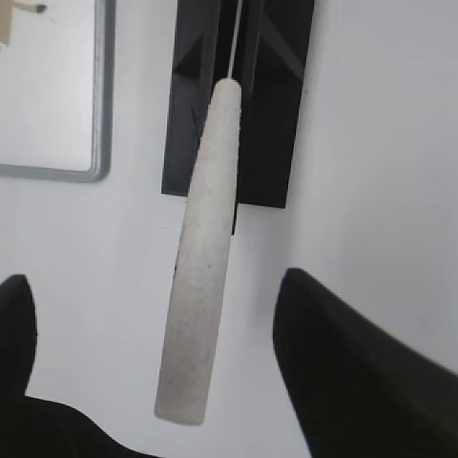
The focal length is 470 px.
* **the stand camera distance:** 28.2 cm
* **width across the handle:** 1.8 cm
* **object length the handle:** 12.7 cm
